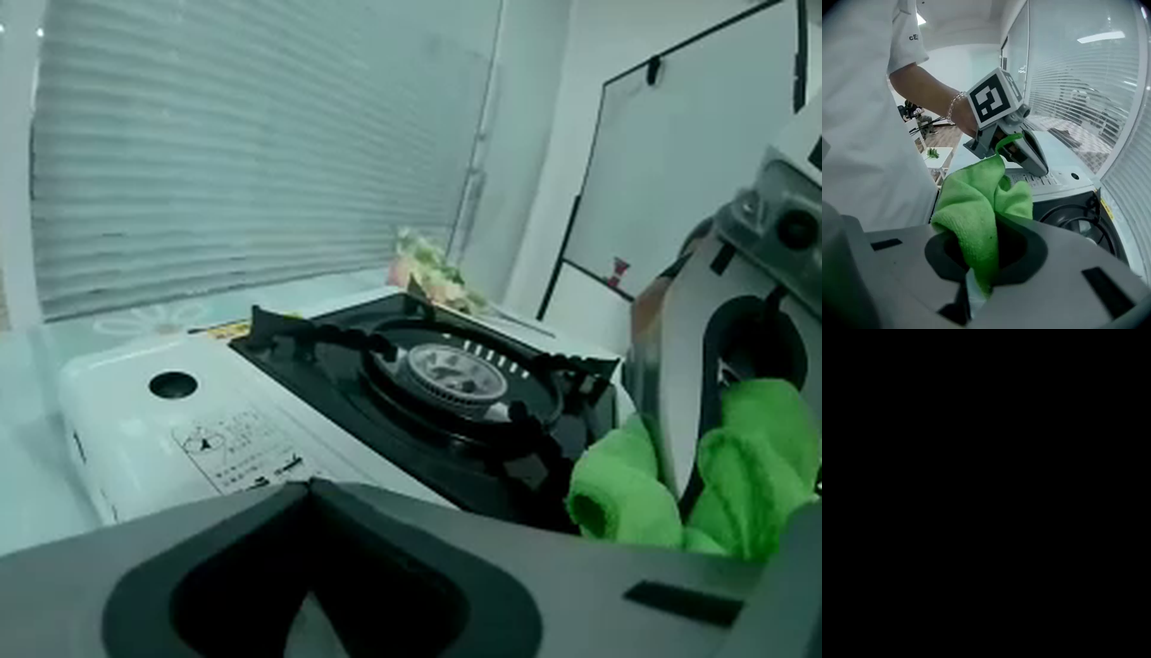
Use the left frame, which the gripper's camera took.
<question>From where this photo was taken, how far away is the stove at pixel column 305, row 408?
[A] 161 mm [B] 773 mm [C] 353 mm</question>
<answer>[A] 161 mm</answer>
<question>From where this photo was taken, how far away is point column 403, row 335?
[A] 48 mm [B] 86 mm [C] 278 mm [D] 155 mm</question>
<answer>[C] 278 mm</answer>
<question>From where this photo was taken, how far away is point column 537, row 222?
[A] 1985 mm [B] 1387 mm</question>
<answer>[A] 1985 mm</answer>
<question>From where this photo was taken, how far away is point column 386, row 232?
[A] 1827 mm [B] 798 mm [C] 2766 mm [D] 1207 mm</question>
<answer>[B] 798 mm</answer>
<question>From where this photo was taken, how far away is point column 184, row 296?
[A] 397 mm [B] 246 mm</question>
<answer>[A] 397 mm</answer>
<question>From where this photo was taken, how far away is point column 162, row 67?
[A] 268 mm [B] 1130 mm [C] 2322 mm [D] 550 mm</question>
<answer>[A] 268 mm</answer>
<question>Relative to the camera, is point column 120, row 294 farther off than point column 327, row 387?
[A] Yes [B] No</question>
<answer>[A] Yes</answer>
